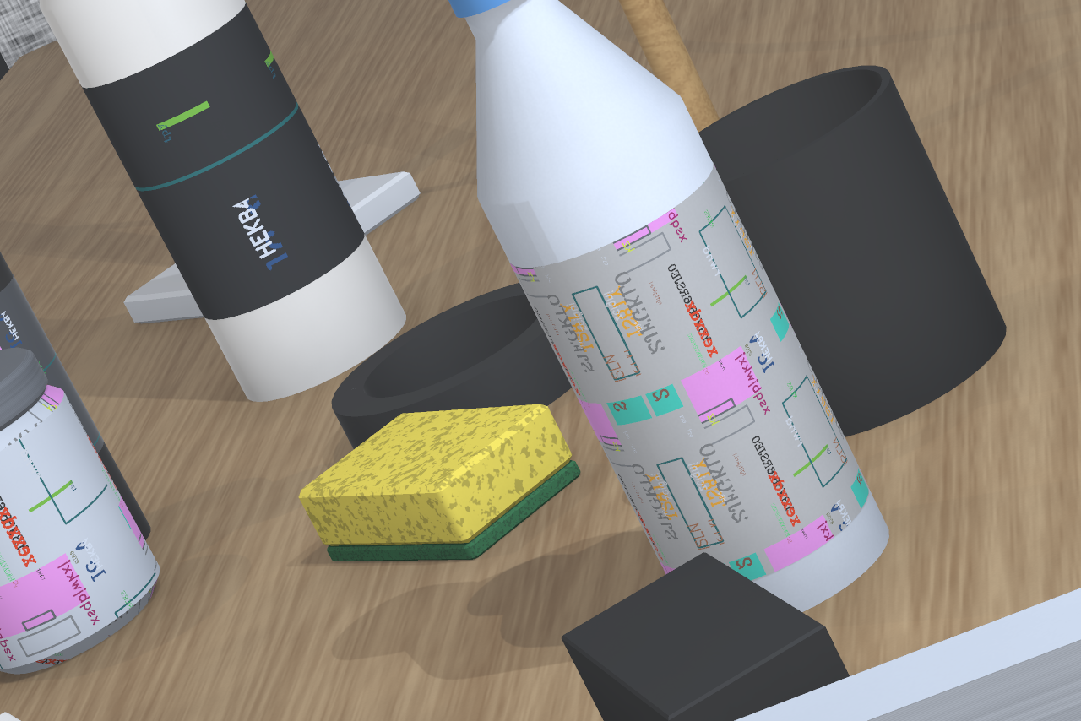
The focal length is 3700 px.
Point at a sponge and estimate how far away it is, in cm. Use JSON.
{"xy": [440, 484], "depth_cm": 124.0}
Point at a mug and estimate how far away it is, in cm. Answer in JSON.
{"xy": [858, 242], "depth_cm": 116.8}
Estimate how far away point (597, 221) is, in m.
1.039
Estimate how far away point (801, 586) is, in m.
1.074
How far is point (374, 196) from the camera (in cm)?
172.7
